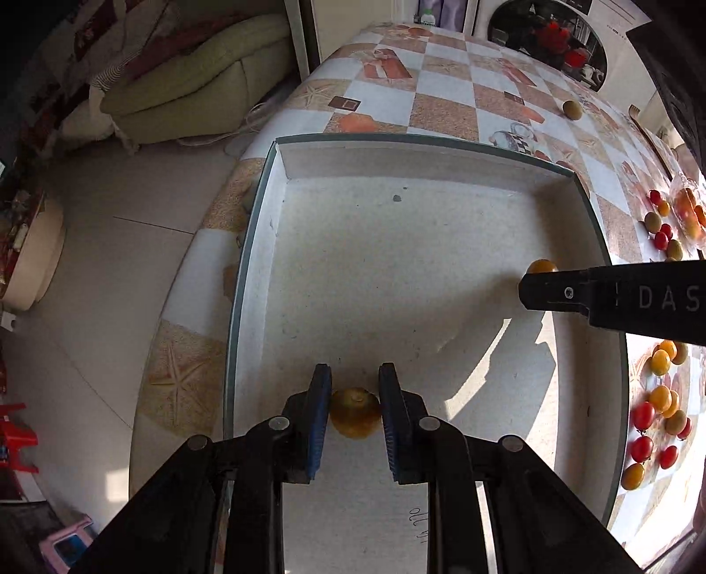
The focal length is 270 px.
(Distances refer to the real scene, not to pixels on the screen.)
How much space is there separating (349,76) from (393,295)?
0.794 ft

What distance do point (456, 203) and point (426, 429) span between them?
140 millimetres

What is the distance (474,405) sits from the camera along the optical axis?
123 mm

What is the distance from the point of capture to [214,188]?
0.89 m

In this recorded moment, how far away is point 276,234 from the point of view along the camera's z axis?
0.16m

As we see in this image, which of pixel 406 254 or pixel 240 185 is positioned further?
pixel 240 185

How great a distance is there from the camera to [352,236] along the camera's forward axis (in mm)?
154

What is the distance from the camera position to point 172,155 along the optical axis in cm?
99.0

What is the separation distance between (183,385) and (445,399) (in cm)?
14.6

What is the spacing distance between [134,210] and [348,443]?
4.539 feet

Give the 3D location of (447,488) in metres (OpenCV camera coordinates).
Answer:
(0.021, 0.042, 0.049)

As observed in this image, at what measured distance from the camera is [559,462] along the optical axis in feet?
0.36

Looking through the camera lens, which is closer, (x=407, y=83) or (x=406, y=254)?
(x=406, y=254)

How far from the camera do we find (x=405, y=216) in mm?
157

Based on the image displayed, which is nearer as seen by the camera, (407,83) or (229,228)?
(229,228)

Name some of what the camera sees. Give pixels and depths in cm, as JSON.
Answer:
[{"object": "white tray", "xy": [441, 265], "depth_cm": 14.6}, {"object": "yellow fruit", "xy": [355, 413], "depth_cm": 10.2}]

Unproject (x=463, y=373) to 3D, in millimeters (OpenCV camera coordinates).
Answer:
(55, 37, 128)

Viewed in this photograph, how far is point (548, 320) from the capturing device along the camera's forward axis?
5.31 inches
